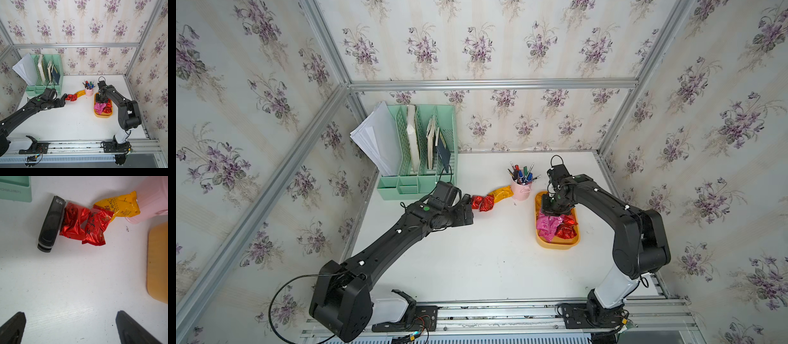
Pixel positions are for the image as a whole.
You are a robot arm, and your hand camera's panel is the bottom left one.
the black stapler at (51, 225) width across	3 cm.
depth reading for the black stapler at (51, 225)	18 cm.
